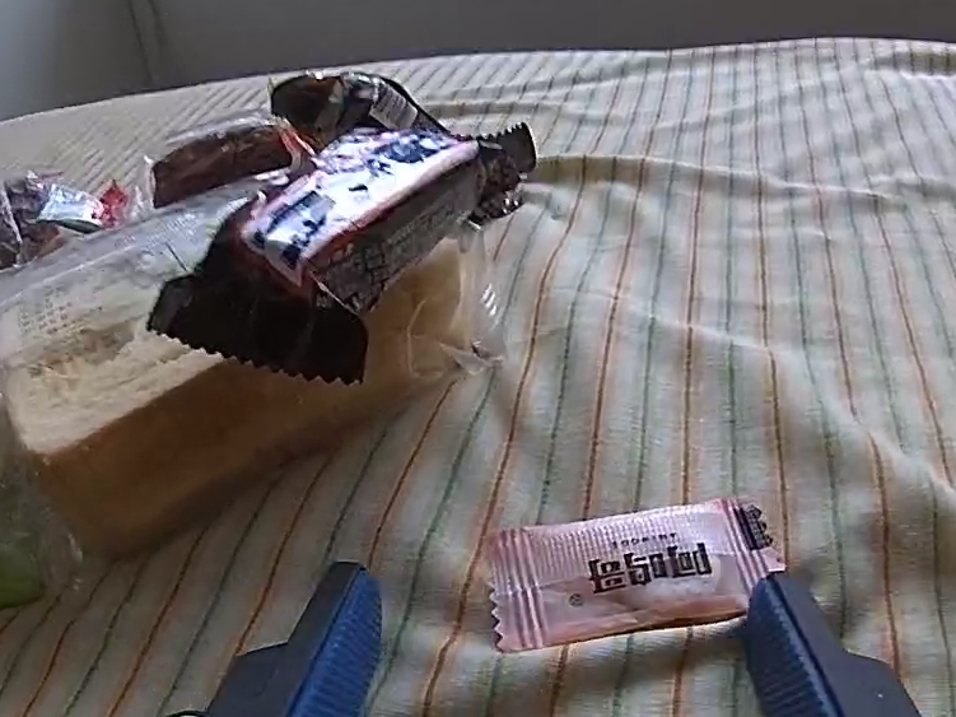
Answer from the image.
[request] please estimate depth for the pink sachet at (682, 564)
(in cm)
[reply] about 12.9 cm
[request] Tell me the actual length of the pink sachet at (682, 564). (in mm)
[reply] about 49 mm
